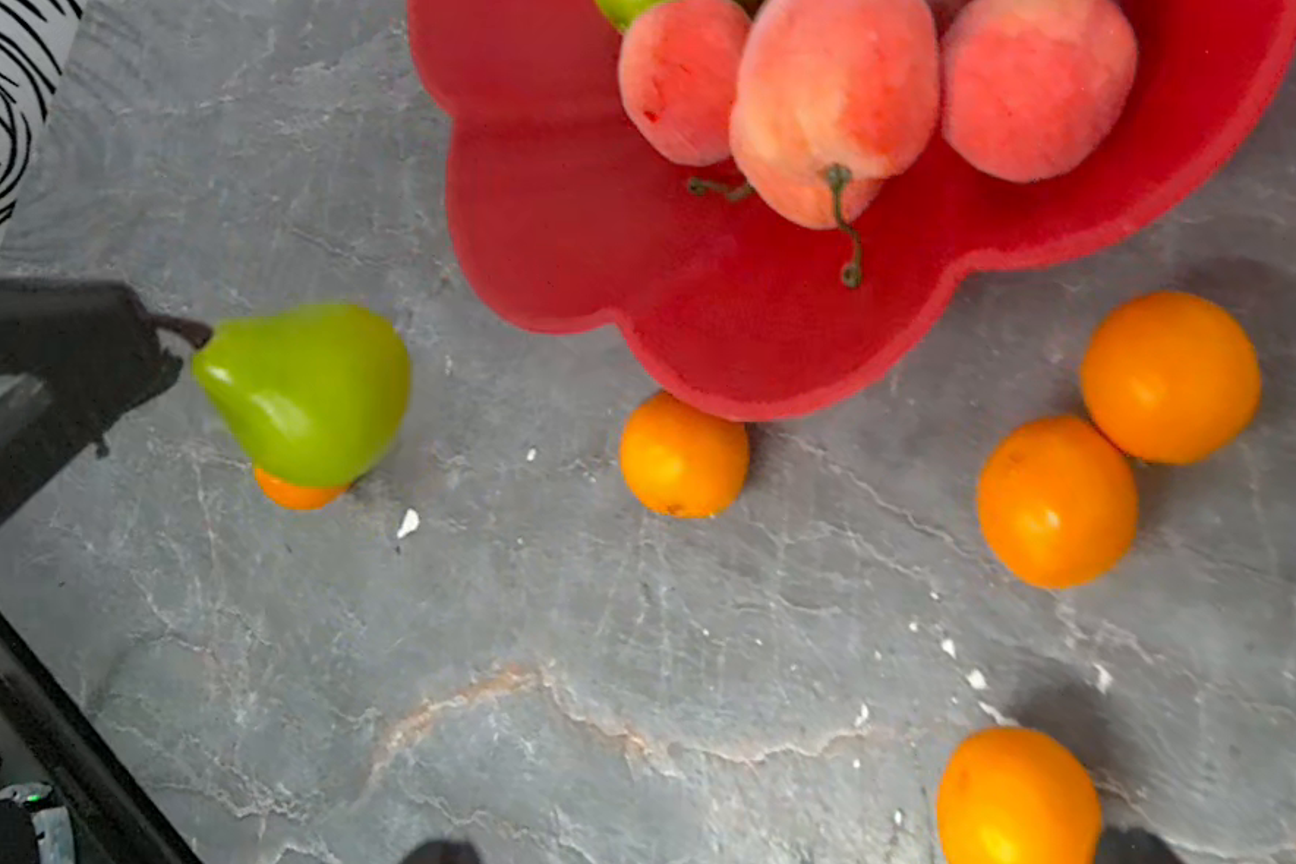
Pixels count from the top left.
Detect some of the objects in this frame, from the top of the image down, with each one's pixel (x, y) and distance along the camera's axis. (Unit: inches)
1. orange fruit: [1167, 377]; 7.4 in
2. orange fruit: [680, 460]; 9.5 in
3. orange fruit: [1058, 503]; 7.6 in

